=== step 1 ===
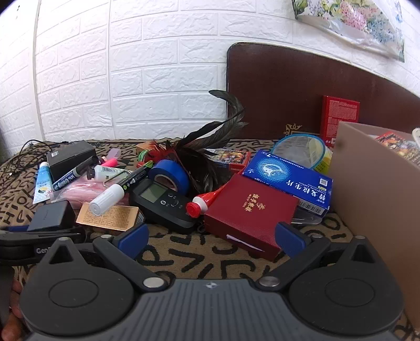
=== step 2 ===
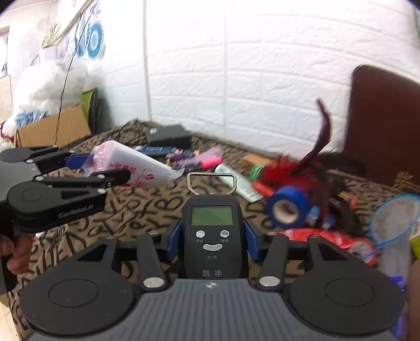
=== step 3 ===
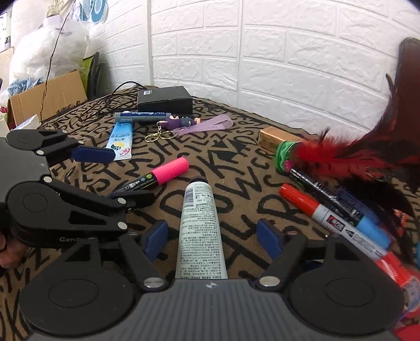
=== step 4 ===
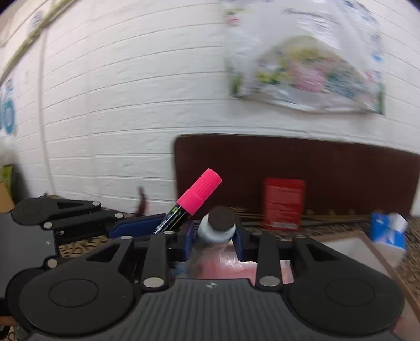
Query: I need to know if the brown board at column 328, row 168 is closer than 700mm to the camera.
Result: Yes.
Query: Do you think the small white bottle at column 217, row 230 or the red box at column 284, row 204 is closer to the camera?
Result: small white bottle
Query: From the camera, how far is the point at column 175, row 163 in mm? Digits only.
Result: 486
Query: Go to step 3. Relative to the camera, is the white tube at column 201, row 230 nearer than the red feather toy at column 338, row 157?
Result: Yes.
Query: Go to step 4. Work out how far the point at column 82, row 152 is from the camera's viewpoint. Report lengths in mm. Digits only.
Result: 543
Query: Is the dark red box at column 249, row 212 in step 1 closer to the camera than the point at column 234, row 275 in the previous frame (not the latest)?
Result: No.
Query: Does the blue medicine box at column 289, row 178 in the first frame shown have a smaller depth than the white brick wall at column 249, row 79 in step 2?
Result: Yes.
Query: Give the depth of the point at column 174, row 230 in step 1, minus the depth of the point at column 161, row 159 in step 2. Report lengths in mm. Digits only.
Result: -192
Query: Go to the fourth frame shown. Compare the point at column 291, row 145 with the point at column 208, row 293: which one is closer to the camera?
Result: point at column 208, row 293
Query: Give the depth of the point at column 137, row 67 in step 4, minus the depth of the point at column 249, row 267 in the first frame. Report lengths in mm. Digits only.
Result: 268
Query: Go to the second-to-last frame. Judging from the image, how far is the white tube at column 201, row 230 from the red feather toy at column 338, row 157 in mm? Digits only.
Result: 126
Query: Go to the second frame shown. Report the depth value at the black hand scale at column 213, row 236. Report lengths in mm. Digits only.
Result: 103
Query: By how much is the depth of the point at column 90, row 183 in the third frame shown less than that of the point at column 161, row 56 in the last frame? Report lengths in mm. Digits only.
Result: 221
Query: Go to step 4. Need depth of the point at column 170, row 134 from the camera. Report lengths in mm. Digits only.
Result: 473
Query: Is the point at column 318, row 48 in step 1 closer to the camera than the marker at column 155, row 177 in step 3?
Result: No.
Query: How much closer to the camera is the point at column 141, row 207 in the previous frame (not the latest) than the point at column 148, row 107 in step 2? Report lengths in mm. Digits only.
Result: 455
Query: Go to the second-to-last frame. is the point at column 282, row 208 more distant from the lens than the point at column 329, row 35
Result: No.
